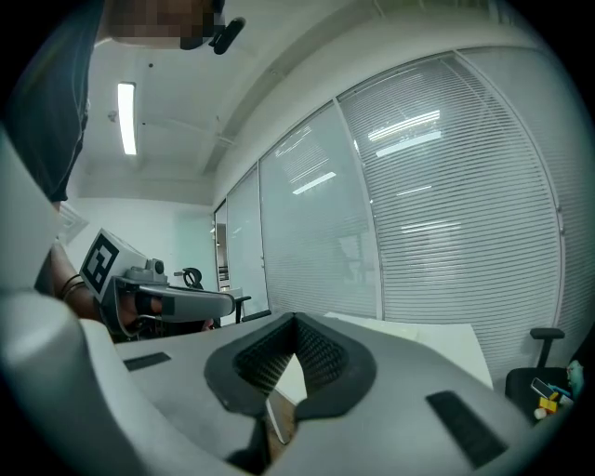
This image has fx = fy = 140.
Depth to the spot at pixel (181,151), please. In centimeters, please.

221.9 centimeters.

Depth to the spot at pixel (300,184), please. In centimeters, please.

107.1 centimeters.

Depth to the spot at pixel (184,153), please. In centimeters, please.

231.1 centimeters.

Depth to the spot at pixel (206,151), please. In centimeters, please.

243.4 centimeters.

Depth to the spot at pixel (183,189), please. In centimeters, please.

250.6 centimeters.

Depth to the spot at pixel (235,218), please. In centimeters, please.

189.0 centimeters.

